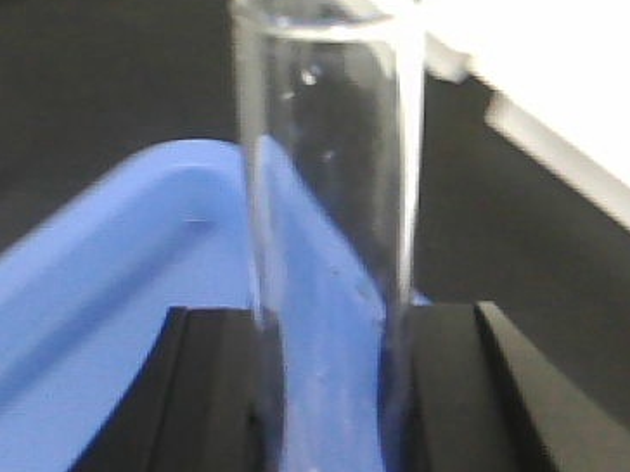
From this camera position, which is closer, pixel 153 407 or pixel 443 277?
pixel 153 407

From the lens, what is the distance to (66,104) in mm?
413

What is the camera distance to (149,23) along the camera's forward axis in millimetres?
446

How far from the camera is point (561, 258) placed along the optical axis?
398 millimetres

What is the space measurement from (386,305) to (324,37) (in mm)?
31

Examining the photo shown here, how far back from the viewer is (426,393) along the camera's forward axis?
0.091 m

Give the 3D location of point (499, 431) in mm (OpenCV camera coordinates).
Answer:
(18, 19, 87)

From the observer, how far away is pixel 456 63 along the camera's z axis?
1.243 ft

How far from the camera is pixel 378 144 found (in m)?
0.088

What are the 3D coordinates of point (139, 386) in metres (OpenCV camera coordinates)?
(-0.018, 0.016, 0.092)

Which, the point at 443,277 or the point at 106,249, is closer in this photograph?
the point at 106,249

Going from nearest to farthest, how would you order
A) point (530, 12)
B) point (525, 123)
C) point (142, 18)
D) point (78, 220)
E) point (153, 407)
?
point (153, 407)
point (78, 220)
point (530, 12)
point (525, 123)
point (142, 18)

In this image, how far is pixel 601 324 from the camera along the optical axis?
0.385m

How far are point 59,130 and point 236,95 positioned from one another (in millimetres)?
86

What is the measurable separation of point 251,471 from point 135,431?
12 millimetres

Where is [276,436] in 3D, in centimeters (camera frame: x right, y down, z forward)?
(-0.4, 2.2, 9.7)

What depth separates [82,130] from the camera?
40.7cm

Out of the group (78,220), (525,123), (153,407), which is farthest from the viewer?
(525,123)

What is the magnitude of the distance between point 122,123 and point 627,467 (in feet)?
1.198

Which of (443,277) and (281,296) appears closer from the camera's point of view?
(281,296)

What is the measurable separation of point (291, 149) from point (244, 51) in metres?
0.012

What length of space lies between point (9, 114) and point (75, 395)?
14.4 cm

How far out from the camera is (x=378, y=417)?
100 mm
